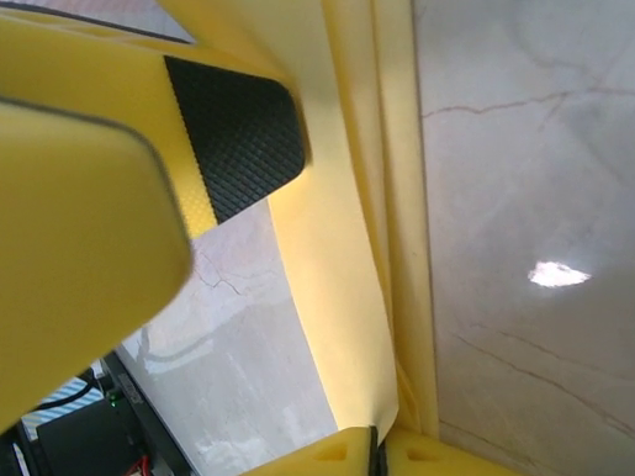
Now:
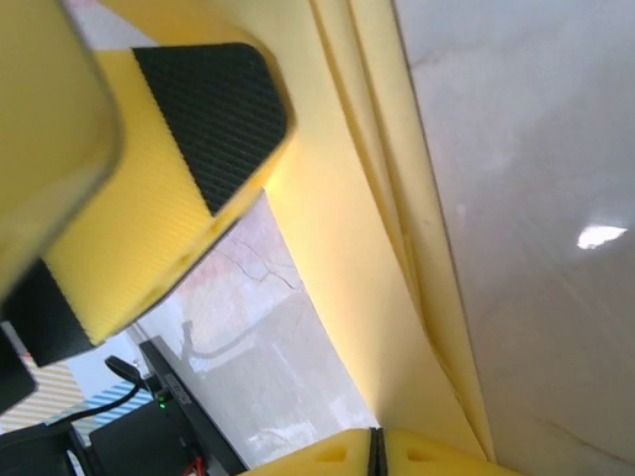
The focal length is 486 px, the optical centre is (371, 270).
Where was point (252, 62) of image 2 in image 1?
moved
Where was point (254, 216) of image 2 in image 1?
[215, 231]
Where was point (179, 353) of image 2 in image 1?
[135, 354]
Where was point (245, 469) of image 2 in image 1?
[191, 468]
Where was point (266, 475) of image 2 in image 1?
on the gripper
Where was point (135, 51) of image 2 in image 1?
moved
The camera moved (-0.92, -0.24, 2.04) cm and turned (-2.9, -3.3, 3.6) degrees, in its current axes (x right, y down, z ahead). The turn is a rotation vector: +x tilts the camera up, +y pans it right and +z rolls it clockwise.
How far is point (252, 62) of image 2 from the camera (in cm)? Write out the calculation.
In image 1: it moved, so can't triangulate
Estimated depth ≈ 7.5 cm
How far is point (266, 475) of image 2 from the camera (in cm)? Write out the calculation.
In image 1: it moves with the camera, so can't triangulate
Estimated depth ≈ 7.1 cm
